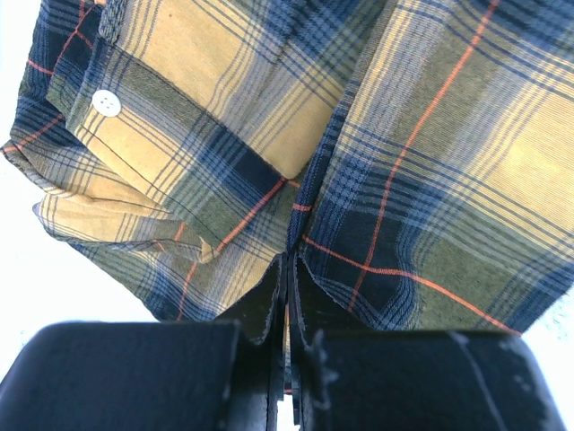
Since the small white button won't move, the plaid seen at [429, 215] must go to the left in the image to meet it.
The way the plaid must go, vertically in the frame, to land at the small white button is up.
